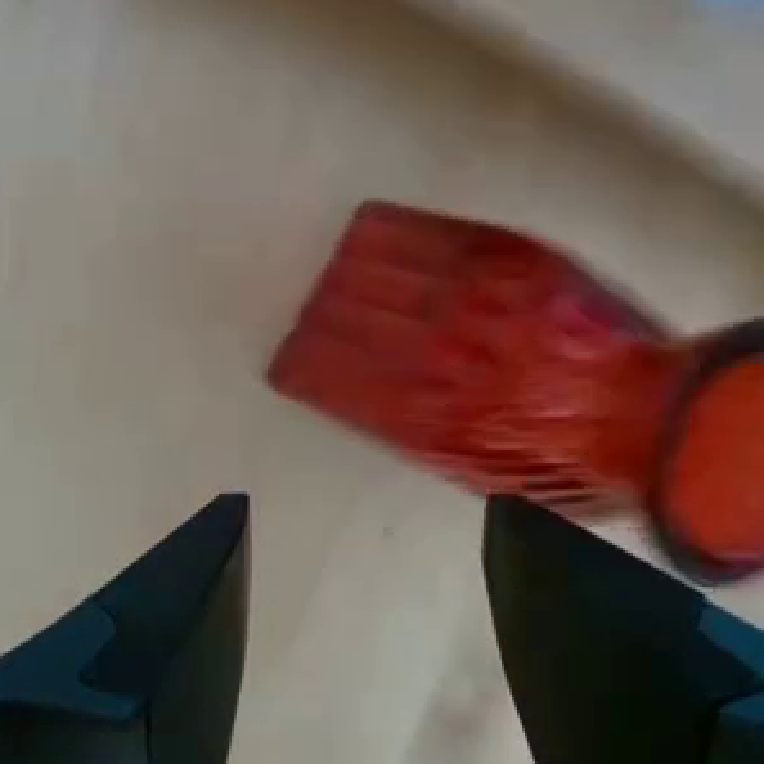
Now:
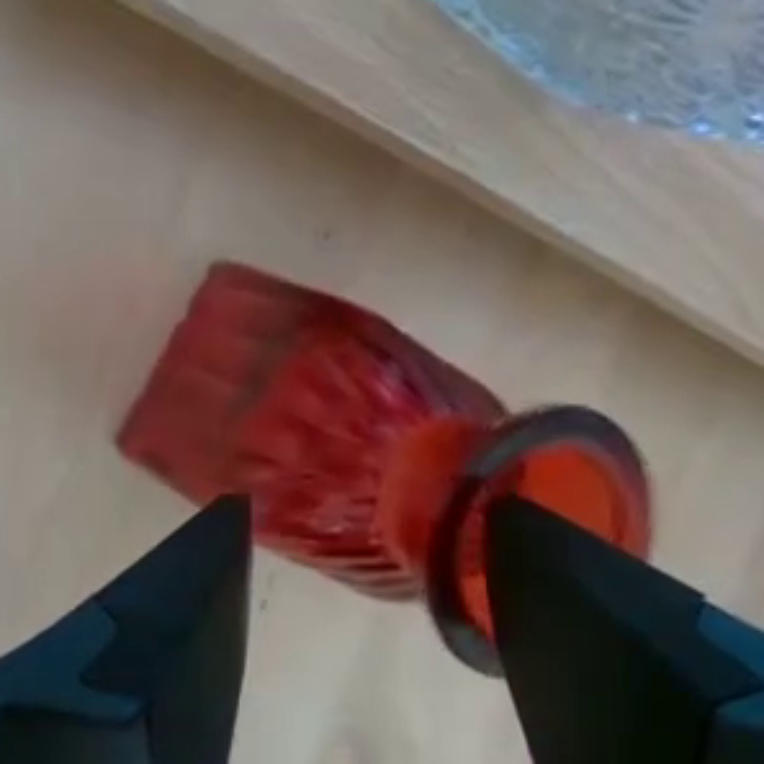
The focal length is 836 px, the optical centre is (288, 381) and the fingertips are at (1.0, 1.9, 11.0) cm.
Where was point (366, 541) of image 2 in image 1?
[551, 461]
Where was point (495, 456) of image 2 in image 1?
[693, 372]
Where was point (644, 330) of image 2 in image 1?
out of view
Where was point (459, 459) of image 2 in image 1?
[651, 377]
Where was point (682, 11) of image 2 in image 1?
out of view
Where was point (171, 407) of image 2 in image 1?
[328, 340]
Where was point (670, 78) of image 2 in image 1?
out of view
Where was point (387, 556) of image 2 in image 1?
[572, 476]
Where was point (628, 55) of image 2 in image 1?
out of view
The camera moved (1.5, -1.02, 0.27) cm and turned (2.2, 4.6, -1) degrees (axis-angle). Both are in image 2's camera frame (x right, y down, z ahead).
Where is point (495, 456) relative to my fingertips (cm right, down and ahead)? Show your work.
Match in image 1: (693, 372)
Lens distortion: small
Without the rotation = (693, 372) rotated by (-2.2, -4.6, 1) degrees = (613, 410)
Parallax in x = 613 - 495 = 118 px
Pixels from centre = 613 - 288 = 325 px
Depth = (focal length * move right - pixels from centre * move ahead) / parallax = (836 * 1.5 - 325 * 0.27) / 118 = (1254 - 87.75) / 118 = 1166.25 / 118 = 9.9 cm
Right of the camera = (x - centre x) * depth / focal length = (495 - 288) * 9.9 / 836 = 2.5 cm
Down from the camera = (y - centre y) * depth / focal length = (456 - 381) * 9.9 / 836 = 0.9 cm
From the fingertips = (right, down, depth) - fingertips = (2.5, 0.9, 9.9) - (1.0, 1.9, 11.0) = (1.5, -1.0, -1.1) cm
If I closed now, would that point be between the fingertips? maybe
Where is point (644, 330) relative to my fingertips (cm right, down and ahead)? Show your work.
Match in image 1: out of view, so can't triangulate
Depth ~ 25.5 cm
Right of the camera = (x - centre x) * depth / focal length = (644 - 288) * 25.5 / 836 = 10.9 cm
Down from the camera = (y - centre y) * depth / focal length = (330 - 381) * 25.5 / 836 = -1.6 cm
From the fingertips = (right, down, depth) - fingertips = (10.9, -1.6, 25.5) - (1.0, 1.9, 11.0) = (9.9, -3.5, 14.5) cm
If I closed now, would that point be between the fingertips? no
